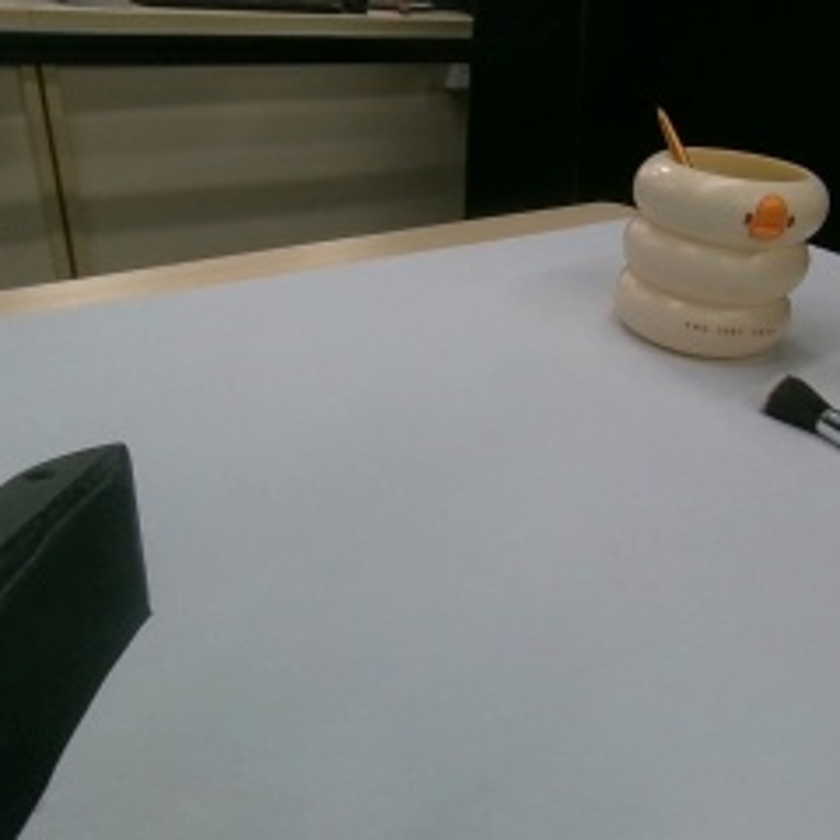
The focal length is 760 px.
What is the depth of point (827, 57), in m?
1.037
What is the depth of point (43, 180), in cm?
137.1
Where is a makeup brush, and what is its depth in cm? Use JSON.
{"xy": [820, 421], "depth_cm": 36.0}
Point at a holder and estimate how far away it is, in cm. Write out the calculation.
Location: (722, 250)
Edges: (632, 218), (804, 277)
Size in pixels = √((804 - 632)² + (277 - 218)²) = 182 px
Actual size ≈ 9.7 cm
Depth = focal length · actual size / size in pixels = 760 · 9.7 / 182 = 40.5 cm
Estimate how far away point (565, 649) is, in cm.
23.7
